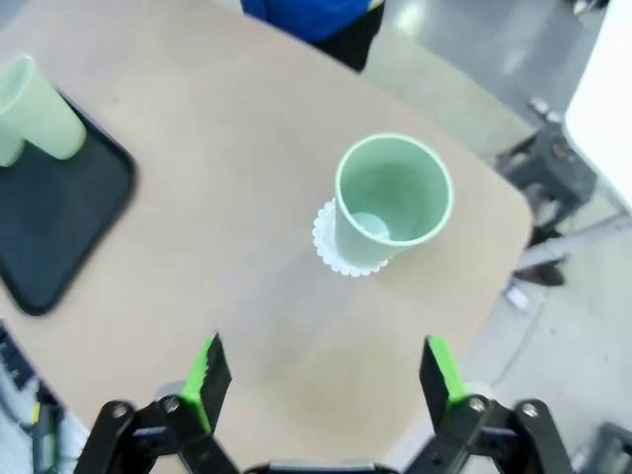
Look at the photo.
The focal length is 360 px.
Taking depth into account, what's the distance between the spot at pixel (625, 238) and the cup at (394, 202)? Answer: 1795 millimeters
Depth to the cup at (394, 202), please. Answer: 353 millimeters
Compute the depth of the spot at pixel (625, 238) in camera coordinates. Answer: 1358 millimeters
Distance of the spot at pixel (567, 368) from the lens? Answer: 1223 millimeters
Between the spot at pixel (115, 209) and the spot at pixel (353, 42), which is further from where the shot was taken? Answer: the spot at pixel (353, 42)
